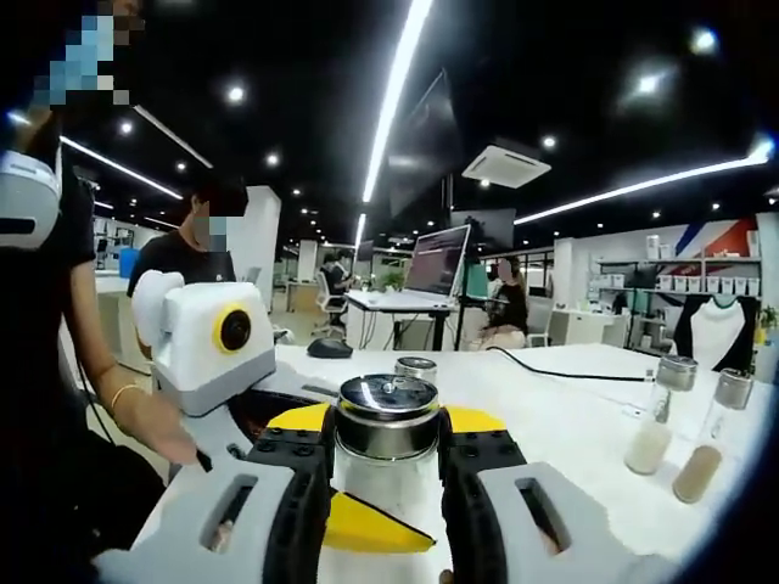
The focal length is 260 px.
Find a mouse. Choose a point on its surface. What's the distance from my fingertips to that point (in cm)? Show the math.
Where the fingertips would meet: pixel (408, 397), depth: about 12.8 cm
Mouse: pixel (323, 347), depth: about 53.6 cm
Forward = object depth - fingertip depth = 53.6 - 12.8 = 40.8 cm
Right of the fingertips: about -14.8 cm
Down from the fingertips: about 6.3 cm
Total distance = sqrt(forward^2 + right^2 + down^2) = sqrt(40.8^2 + (-14.8)^2 + 6.3^2) = 43.9 cm
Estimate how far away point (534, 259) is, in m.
5.22
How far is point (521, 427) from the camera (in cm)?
27.0
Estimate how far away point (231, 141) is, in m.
2.75
